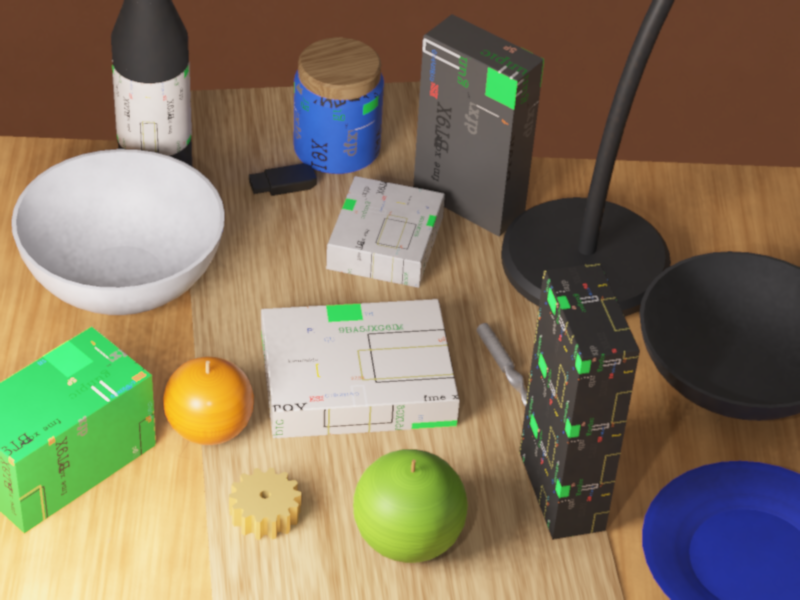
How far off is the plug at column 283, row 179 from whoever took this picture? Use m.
approx. 1.62 metres
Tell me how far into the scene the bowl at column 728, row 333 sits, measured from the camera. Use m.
approx. 1.53 metres
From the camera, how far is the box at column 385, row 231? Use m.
approx. 1.56 metres
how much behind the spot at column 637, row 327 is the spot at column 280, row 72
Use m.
approx. 1.50 metres
